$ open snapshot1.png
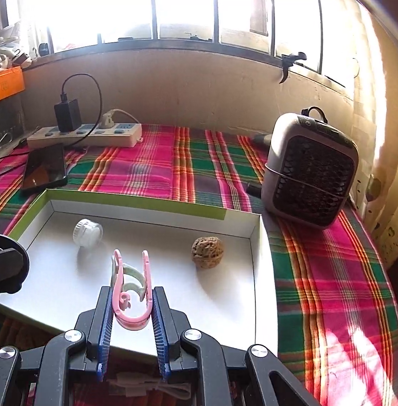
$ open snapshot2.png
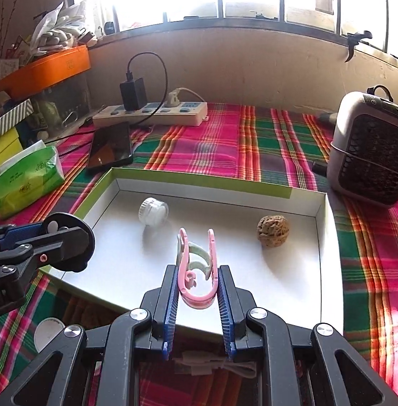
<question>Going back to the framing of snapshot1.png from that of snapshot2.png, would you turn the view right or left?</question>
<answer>right</answer>
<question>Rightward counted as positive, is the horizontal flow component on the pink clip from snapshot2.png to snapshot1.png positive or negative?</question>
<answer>negative</answer>
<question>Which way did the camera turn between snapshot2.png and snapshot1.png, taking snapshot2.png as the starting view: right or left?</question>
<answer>right</answer>
